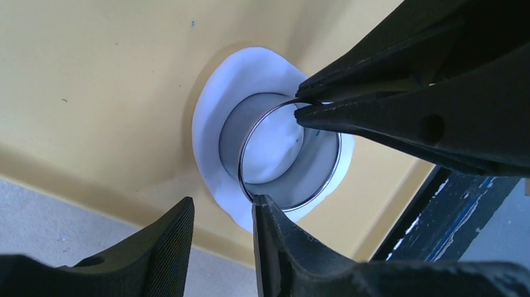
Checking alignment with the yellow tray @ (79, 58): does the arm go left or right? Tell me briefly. Measured against the claw, the yellow tray lies left.
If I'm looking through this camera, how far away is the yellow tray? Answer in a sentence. The image puts the yellow tray at a depth of 13.0 centimetres.
